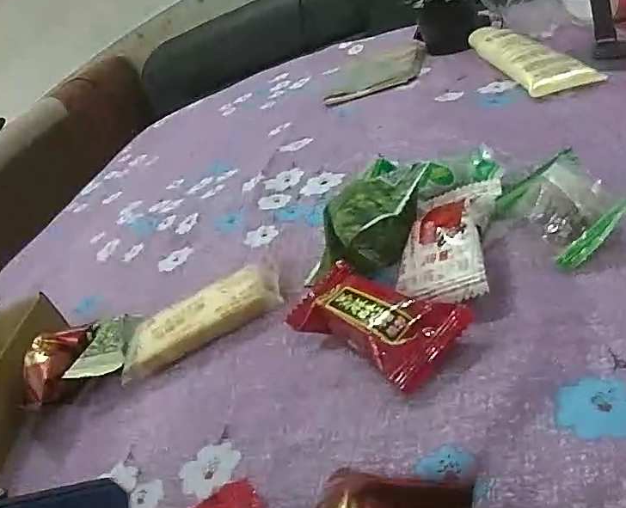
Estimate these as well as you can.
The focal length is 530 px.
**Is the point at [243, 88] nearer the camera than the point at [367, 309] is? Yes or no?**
no

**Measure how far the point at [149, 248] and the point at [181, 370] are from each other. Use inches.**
6.1 inches

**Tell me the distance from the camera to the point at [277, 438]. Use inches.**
6.6 inches

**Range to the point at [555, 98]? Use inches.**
11.5 inches

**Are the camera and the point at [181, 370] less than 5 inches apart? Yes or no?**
no

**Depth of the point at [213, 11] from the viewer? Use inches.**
67.2 inches

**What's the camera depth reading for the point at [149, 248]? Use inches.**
14.2 inches

